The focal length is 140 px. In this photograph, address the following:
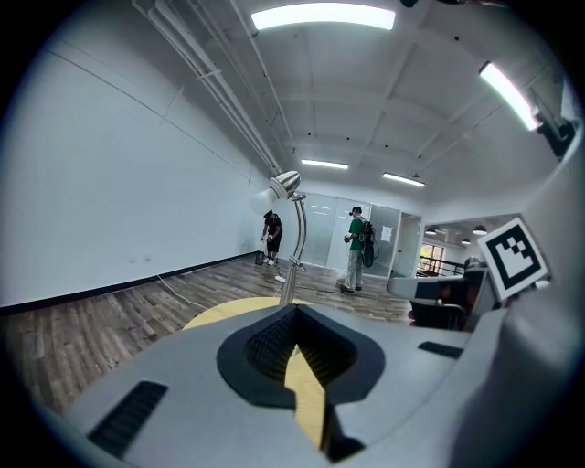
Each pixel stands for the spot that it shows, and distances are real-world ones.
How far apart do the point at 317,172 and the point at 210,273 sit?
4352 millimetres

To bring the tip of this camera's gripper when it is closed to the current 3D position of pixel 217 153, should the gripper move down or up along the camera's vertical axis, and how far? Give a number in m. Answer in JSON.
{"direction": "up", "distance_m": 1.615}

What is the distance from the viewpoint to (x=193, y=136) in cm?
159.3

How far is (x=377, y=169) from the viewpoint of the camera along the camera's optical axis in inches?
161.32

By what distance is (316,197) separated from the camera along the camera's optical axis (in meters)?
4.510

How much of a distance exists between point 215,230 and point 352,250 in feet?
9.540

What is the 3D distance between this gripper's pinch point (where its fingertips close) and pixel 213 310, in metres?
0.472

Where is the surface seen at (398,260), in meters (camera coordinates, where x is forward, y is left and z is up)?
(4.540, -3.971, -0.990)

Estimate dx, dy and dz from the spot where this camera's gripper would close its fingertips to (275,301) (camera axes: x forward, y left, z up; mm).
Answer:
(482, 96, -249)

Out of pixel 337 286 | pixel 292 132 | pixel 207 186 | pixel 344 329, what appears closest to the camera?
pixel 344 329

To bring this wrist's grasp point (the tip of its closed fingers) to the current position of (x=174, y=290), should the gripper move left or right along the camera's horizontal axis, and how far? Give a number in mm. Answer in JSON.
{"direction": "left", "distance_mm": 1616}

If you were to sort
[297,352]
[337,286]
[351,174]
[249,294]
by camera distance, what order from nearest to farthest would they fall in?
[297,352] < [249,294] < [337,286] < [351,174]

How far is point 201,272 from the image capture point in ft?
7.129

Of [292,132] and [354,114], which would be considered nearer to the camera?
[354,114]

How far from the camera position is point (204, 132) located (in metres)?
1.747

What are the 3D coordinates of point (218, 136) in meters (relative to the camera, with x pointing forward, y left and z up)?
(2.066, 1.445, 1.860)

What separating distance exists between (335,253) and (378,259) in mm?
1481

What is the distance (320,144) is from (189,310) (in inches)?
176.09

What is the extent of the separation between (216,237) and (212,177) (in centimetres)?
119.6

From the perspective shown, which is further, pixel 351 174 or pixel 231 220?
pixel 351 174

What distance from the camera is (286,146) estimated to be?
155.23 inches

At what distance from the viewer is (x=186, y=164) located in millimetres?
1659

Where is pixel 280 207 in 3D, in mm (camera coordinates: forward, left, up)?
(4751, 516, 994)

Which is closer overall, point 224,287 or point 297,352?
point 297,352

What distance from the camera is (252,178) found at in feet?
11.833

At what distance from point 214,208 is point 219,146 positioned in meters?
1.229

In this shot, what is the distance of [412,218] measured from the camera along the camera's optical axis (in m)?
4.115
